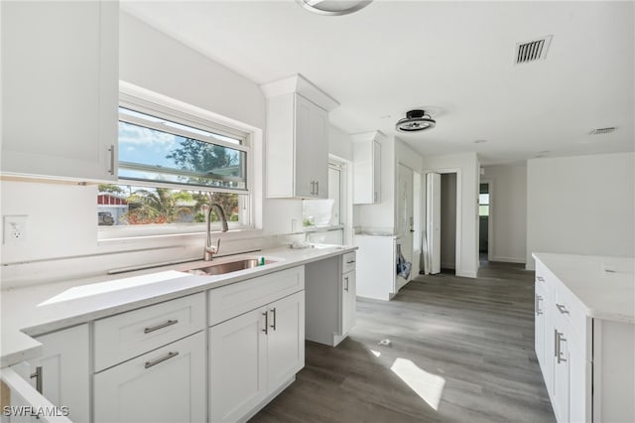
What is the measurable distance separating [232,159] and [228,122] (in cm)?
31

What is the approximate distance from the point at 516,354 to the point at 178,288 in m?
2.90

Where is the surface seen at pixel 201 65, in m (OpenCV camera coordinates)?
(-0.84, -1.06, 2.19)

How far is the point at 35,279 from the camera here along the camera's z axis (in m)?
1.40

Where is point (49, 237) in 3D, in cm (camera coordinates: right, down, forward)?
(-129, 13, 145)

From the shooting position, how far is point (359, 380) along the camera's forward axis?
229cm

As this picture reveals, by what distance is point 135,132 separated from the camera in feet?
6.26

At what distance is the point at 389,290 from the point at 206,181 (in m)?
3.06

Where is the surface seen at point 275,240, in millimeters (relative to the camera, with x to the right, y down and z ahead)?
(-413, 287, 2965)

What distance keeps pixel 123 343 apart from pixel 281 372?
3.78 feet

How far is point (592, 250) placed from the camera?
6.12 m

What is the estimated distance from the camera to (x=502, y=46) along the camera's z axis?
2.03 m

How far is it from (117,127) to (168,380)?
1.16 metres

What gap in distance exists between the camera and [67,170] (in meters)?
1.20

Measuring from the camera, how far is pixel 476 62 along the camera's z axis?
226cm

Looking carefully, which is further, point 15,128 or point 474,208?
point 474,208

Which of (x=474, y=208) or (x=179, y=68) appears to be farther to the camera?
(x=474, y=208)

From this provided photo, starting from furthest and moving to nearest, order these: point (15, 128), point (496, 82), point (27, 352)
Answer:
point (496, 82) → point (15, 128) → point (27, 352)

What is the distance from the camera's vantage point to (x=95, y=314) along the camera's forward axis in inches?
41.8

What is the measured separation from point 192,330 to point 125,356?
0.31 meters

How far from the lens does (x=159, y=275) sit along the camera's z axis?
5.42ft

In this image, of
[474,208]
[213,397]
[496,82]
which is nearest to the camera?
[213,397]

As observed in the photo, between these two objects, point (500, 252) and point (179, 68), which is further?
point (500, 252)
